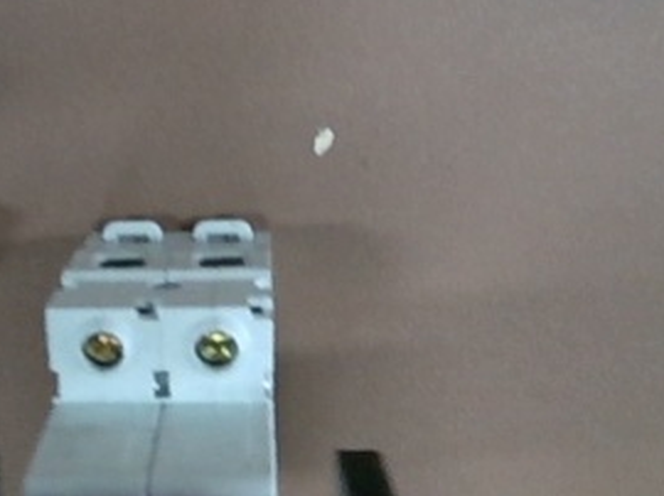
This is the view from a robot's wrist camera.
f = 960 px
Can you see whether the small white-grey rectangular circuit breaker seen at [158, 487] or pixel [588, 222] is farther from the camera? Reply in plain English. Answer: Farther: pixel [588, 222]
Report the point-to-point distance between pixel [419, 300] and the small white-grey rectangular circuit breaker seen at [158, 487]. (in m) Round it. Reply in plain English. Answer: Best guess: 0.08 m.
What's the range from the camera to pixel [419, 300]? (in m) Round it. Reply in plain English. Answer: I'd say 0.20 m.
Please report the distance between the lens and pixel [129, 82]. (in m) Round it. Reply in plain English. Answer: About 0.18 m from the camera.
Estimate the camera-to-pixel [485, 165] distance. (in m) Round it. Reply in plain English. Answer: It's about 0.19 m away.
